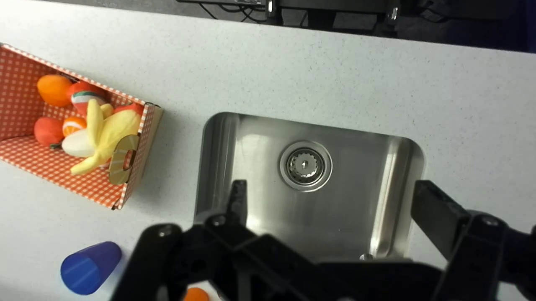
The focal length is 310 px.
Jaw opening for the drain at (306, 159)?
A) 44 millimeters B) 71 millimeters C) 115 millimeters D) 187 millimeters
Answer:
C)
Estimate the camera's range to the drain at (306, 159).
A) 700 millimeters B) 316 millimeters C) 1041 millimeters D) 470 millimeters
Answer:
A)
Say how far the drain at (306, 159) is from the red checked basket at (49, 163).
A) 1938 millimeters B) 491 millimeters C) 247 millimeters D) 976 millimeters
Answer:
B)
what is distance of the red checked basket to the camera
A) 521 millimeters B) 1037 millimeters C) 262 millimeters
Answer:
A)
